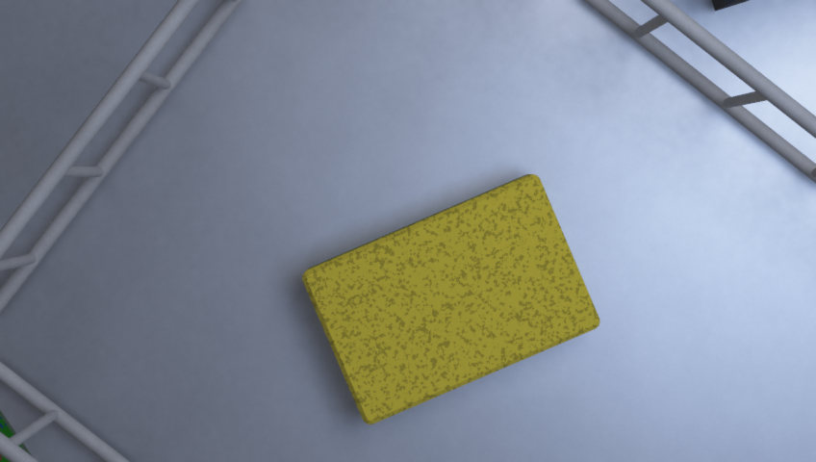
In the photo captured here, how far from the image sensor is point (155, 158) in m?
0.711

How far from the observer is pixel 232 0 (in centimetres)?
69.5

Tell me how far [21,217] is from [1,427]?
1038 millimetres

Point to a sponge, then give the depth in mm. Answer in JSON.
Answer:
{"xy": [450, 298], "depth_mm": 689}

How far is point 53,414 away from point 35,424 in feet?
0.107

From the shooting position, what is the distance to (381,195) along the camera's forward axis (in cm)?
71.2

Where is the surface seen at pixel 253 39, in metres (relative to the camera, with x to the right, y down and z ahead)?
(-0.069, -0.085, 0.710)

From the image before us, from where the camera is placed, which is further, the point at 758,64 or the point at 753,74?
the point at 758,64

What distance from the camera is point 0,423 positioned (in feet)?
5.250

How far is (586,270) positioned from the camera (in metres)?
0.714

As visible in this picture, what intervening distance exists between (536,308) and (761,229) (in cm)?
11.1

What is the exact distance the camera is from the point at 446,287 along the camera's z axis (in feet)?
2.261

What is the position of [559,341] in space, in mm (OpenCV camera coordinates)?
(66, 48, 691)

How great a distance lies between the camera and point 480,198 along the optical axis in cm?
68.9

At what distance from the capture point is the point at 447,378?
2.265ft

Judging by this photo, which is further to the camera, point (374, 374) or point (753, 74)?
point (374, 374)

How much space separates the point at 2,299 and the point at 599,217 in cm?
26.9
